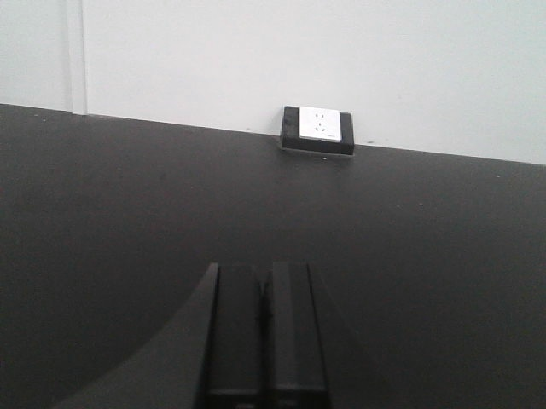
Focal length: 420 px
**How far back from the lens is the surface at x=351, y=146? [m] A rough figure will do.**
I'd estimate 0.84 m.

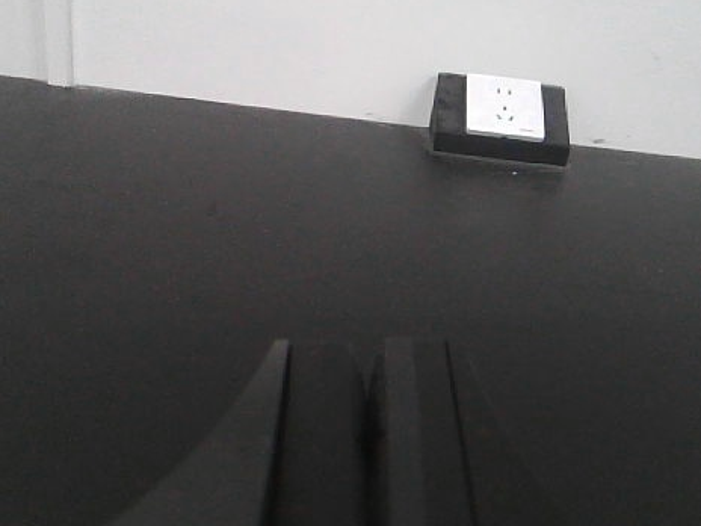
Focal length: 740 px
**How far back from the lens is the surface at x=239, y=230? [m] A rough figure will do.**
I'd estimate 0.57 m.

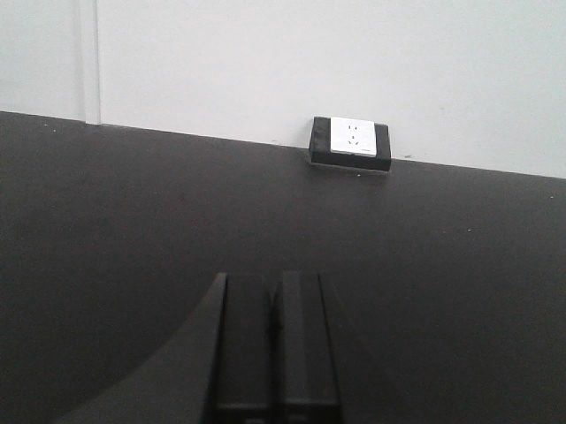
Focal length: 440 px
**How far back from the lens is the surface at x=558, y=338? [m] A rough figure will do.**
I'd estimate 0.41 m.

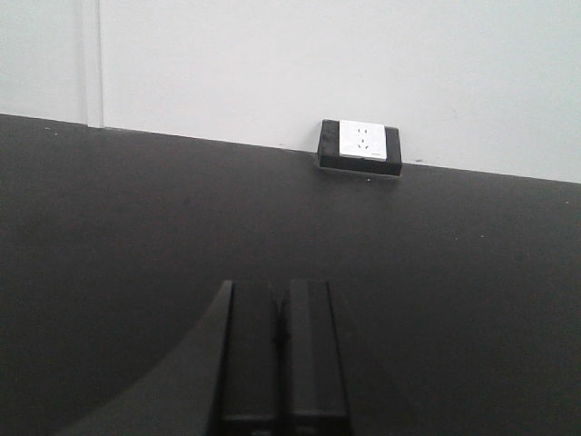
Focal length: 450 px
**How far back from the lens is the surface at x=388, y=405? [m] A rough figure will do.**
I'd estimate 0.07 m.

